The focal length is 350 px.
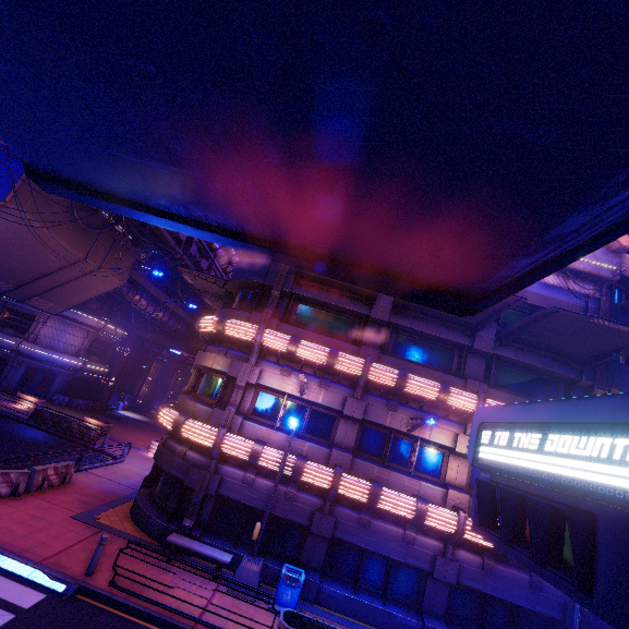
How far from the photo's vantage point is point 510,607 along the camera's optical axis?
1418 cm

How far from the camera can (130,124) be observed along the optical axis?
156 centimetres

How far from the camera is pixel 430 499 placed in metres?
14.7

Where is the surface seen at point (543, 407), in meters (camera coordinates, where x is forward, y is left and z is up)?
(3.94, -2.56, -1.03)

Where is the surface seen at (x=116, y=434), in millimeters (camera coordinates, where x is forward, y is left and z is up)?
(30637, 17178, -10332)

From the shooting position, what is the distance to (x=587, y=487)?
3104 millimetres

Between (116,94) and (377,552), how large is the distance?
16.7 meters

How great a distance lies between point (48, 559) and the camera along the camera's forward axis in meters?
10.9

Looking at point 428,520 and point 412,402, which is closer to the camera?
point 428,520

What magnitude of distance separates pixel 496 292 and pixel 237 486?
50.1 feet

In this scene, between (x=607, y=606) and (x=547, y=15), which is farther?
(x=607, y=606)

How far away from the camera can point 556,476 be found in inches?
138

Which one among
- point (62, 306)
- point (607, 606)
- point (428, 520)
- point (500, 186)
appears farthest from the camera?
point (62, 306)

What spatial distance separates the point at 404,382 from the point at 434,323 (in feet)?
11.7

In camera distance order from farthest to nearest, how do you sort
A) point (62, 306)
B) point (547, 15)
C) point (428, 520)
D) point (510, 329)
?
point (62, 306), point (510, 329), point (428, 520), point (547, 15)

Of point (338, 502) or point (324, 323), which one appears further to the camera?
point (324, 323)

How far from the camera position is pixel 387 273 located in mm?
2138

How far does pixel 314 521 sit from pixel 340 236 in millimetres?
15195

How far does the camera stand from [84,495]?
53.4ft

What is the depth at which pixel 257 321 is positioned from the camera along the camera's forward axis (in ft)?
54.5

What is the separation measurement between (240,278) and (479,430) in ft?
48.9

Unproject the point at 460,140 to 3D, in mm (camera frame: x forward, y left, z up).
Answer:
(1103, -471, 563)

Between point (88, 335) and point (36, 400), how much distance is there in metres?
9.54
